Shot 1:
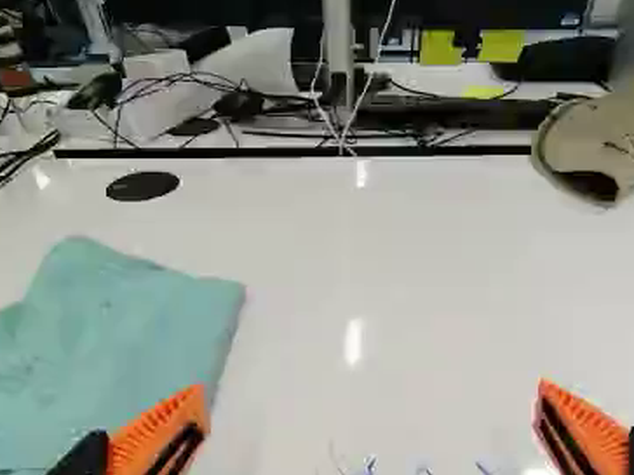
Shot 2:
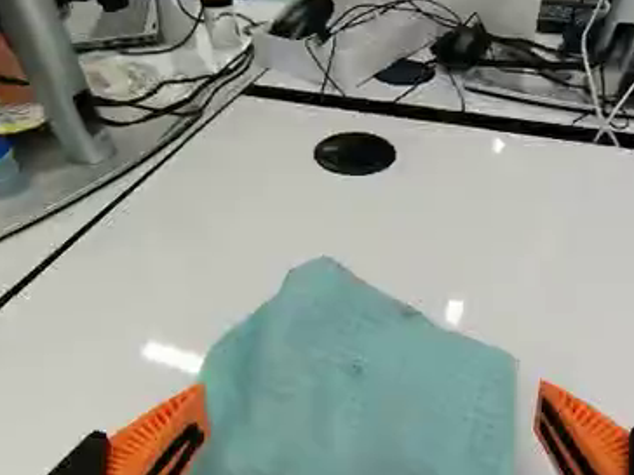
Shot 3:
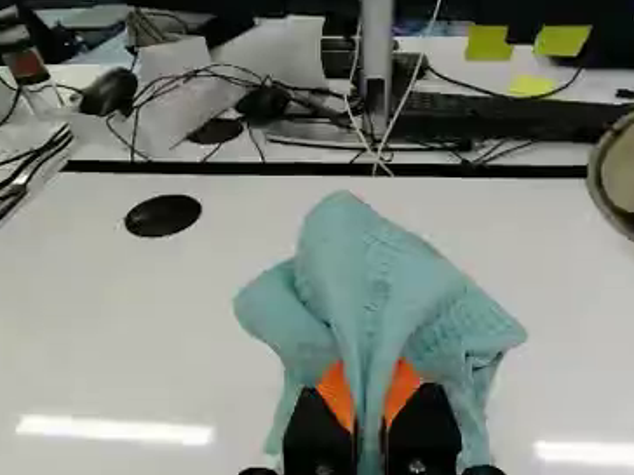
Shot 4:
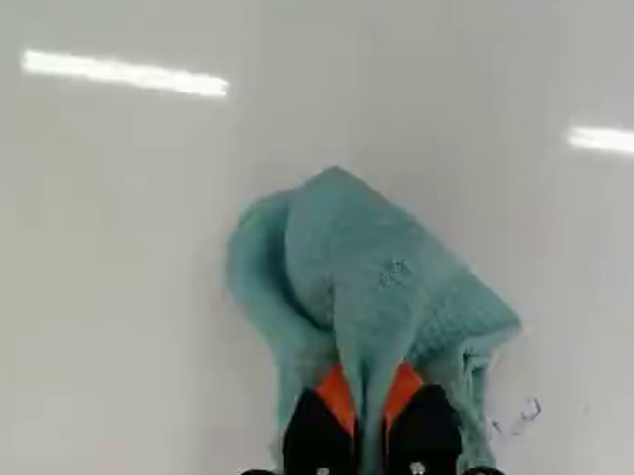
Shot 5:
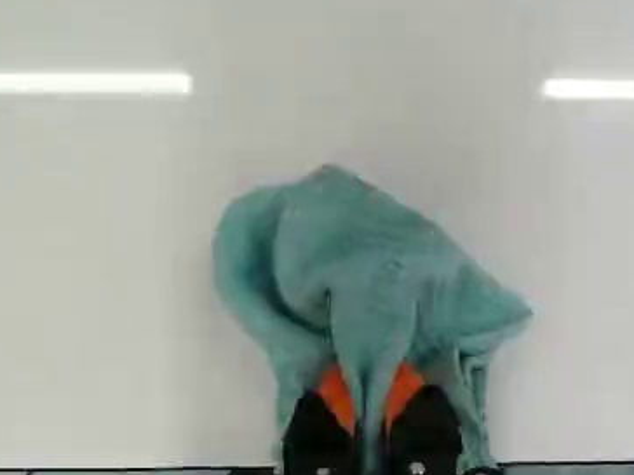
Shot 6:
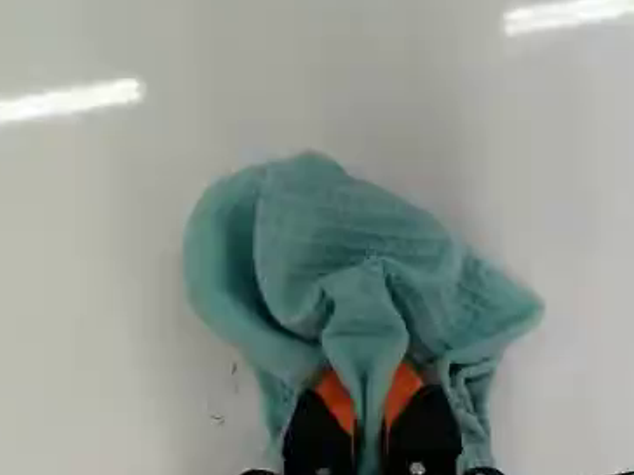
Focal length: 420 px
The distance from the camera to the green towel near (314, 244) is 17.8cm.
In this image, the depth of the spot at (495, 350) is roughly 17.2cm.
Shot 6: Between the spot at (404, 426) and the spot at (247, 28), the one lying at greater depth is the spot at (247, 28).
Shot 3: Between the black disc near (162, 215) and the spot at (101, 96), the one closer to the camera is the black disc near (162, 215).
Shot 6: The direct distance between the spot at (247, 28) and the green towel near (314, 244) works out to 11.1cm.
